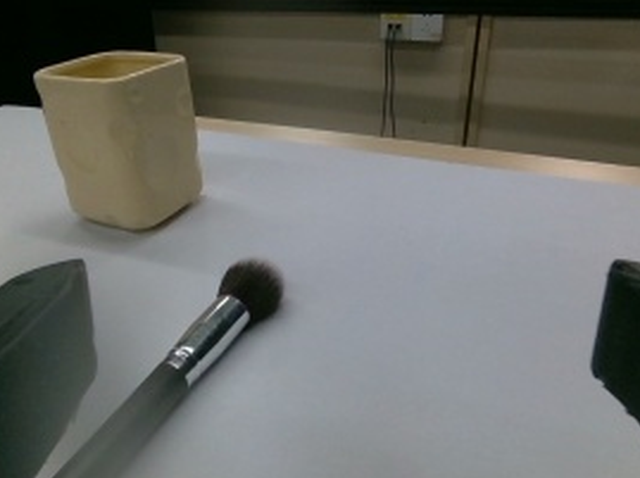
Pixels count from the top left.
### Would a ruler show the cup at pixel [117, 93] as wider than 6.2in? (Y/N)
N

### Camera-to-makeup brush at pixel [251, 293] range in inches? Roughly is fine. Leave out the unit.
11

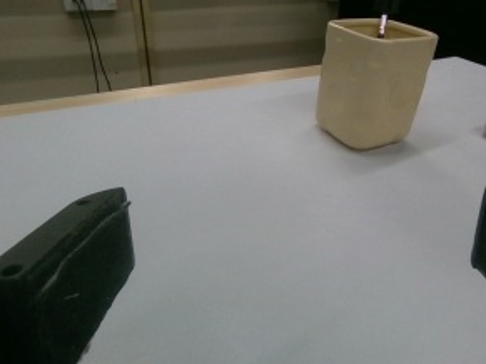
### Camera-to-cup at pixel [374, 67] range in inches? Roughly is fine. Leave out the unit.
12

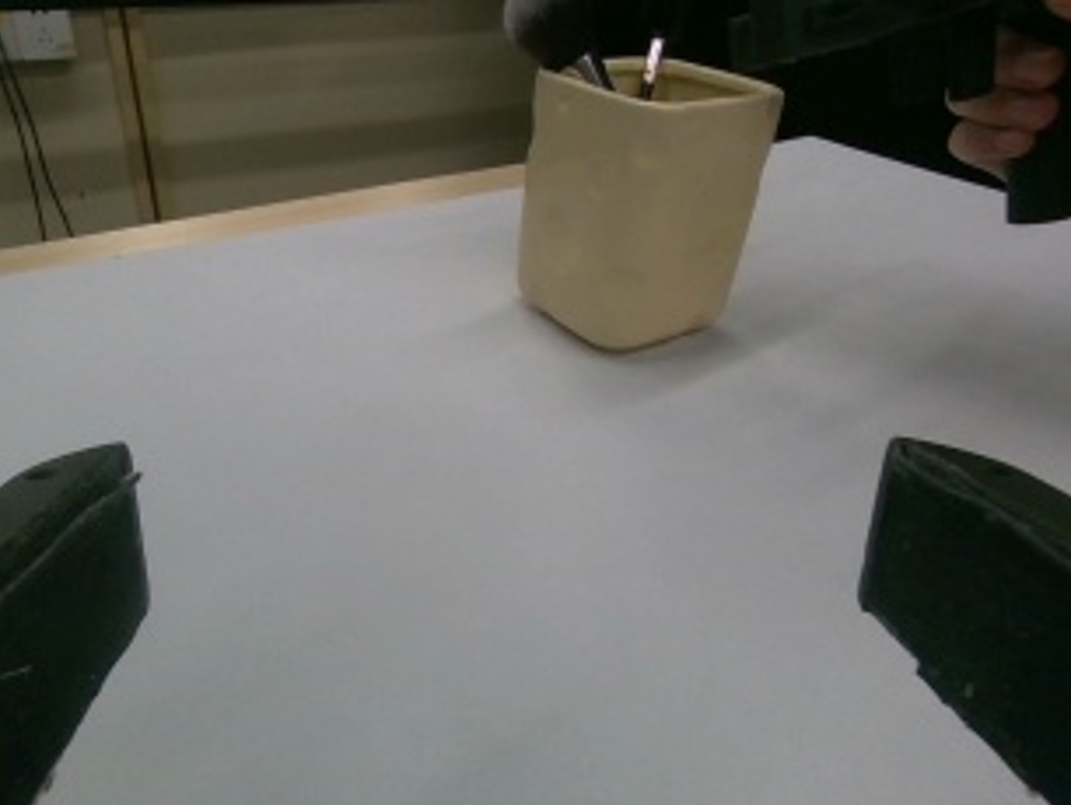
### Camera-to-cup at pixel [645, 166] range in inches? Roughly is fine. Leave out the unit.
11

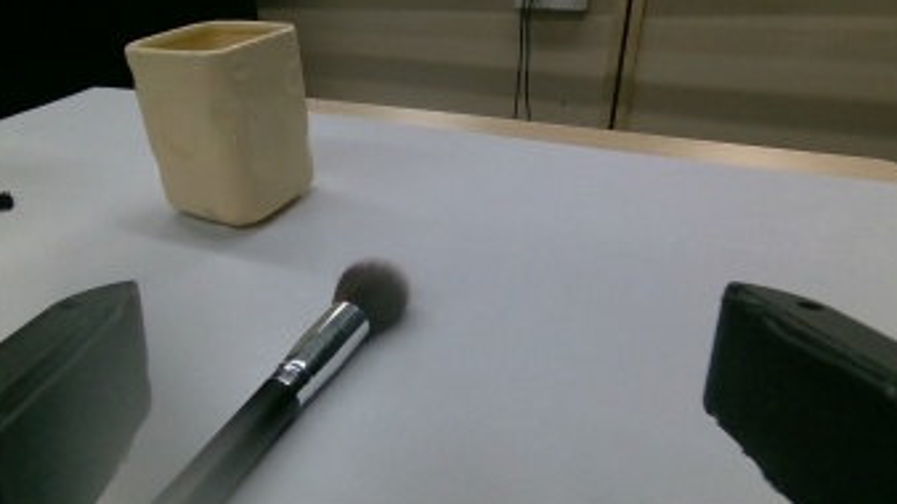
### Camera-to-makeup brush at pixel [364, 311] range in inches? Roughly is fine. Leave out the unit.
10

